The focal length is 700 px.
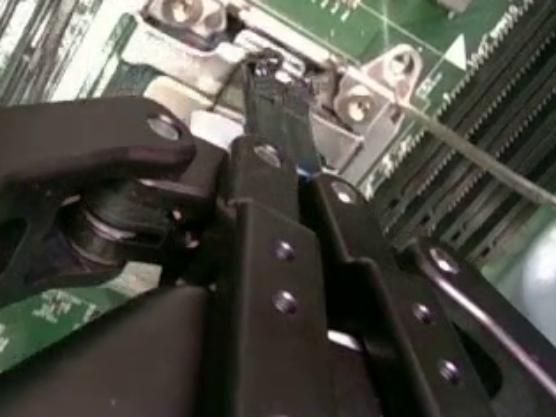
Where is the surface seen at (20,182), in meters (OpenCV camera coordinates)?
(-0.033, -0.003, 0.086)

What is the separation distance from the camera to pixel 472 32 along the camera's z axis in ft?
0.525

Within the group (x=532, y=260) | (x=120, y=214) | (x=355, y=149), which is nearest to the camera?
(x=120, y=214)

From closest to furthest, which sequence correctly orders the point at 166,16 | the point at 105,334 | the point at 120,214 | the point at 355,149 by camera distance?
1. the point at 105,334
2. the point at 120,214
3. the point at 166,16
4. the point at 355,149

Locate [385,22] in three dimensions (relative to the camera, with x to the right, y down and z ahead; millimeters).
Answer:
(24, -42, 156)

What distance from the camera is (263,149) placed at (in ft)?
0.430

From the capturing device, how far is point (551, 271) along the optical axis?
7.57 inches

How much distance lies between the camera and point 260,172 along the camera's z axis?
0.120 metres

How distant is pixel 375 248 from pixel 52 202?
0.053 meters

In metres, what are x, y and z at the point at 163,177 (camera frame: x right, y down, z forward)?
(-0.019, -0.005, 0.113)

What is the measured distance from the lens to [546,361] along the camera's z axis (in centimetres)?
11.5

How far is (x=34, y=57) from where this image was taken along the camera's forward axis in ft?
0.493

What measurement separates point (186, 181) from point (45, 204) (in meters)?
0.026

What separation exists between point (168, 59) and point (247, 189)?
5.1 cm

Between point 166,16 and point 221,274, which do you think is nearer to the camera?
point 221,274

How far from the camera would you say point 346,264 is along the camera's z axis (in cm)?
11.0

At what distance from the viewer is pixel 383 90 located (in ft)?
0.529

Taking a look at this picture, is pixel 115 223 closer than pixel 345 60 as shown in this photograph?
Yes

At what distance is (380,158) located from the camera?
175 mm

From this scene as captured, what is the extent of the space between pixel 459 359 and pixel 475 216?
0.097 meters

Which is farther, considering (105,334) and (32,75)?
(32,75)

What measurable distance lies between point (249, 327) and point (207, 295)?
0.52 inches

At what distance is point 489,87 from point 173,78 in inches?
2.88
